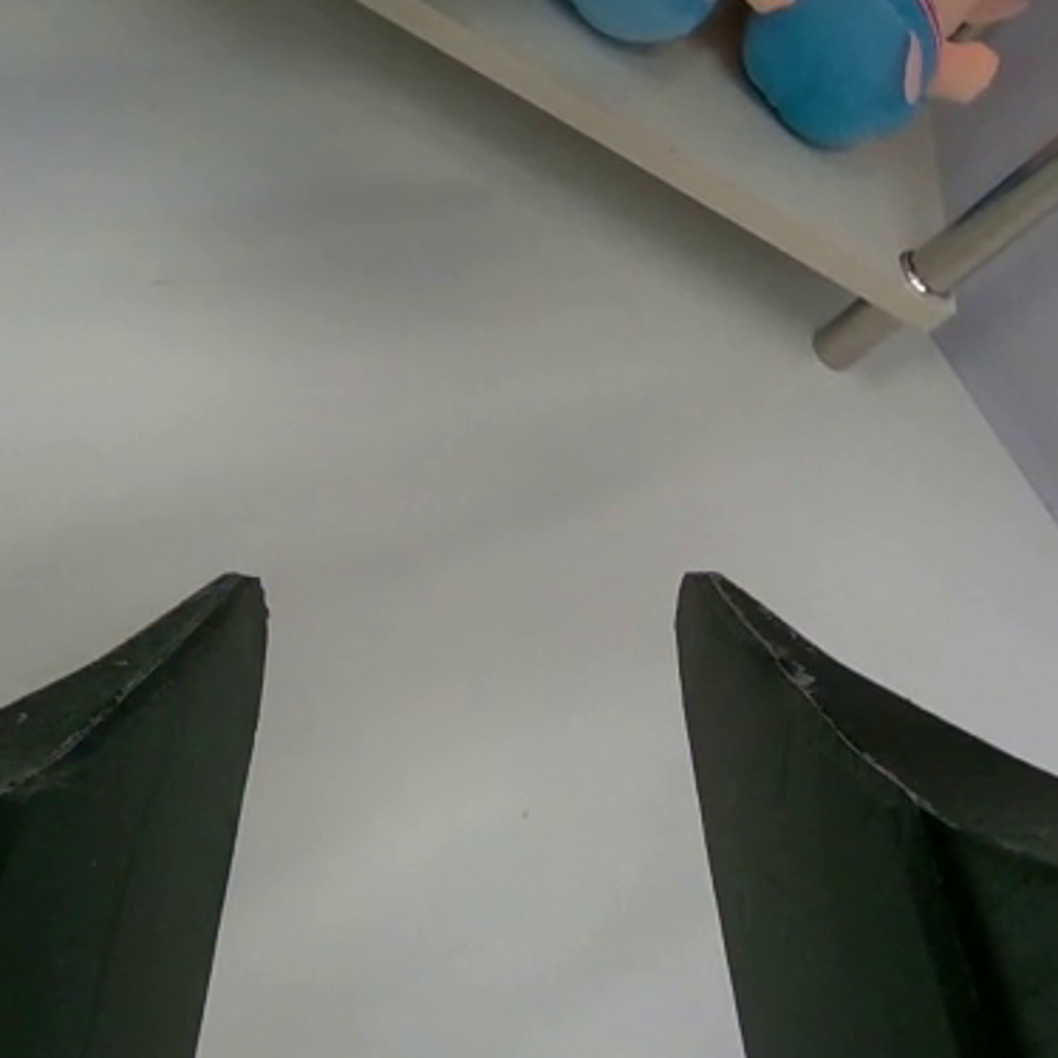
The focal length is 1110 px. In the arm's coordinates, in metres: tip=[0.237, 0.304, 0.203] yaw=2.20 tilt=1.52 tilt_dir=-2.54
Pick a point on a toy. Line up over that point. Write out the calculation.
Toy: at (847, 60)
Where the gripper would land: (116, 910)
Gap right in the picture ≈ 0.214 m
Gap up in the picture ≈ 0.353 m
Picture right, in the arm's axes = (cos(yaw), sin(yaw)) = (cos(2.20), sin(2.20)) = (-0.589, 0.808)
Picture up, in the arm's axes = (-sin(yaw), cos(yaw)) = (-0.808, -0.589)
Move = gap right × picture right + gap up × picture up = 0.214 × (-0.589, 0.808) + 0.353 × (-0.808, -0.589) = (-0.411, -0.035) m
Target = tip + move = (0.237, 0.304) + (-0.411, -0.035) = (-0.174, 0.269) m
Distance to move = √((-0.411)² + (-0.035)²) = 0.412 m
Lined up to begin with (within 0.02 m)? 0.412 ≥ 0.02, so no
